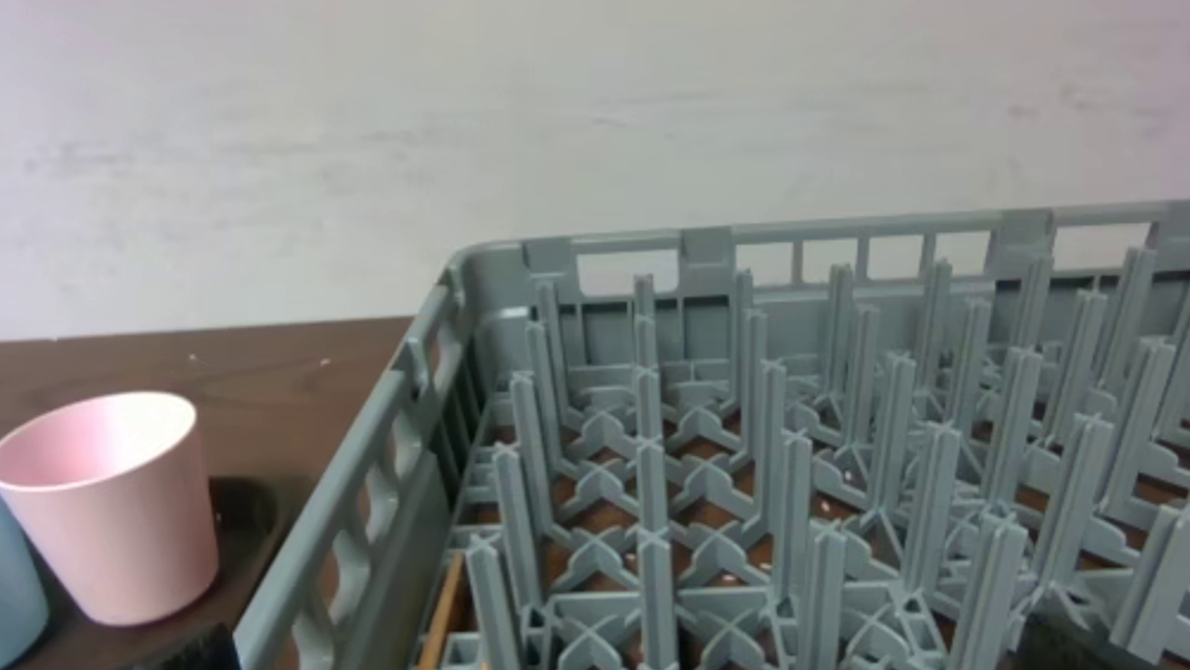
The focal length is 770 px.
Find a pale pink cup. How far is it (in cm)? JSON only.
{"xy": [134, 481], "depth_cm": 30.0}
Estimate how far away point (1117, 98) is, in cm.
54.2
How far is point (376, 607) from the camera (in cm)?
27.0
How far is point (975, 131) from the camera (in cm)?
55.5
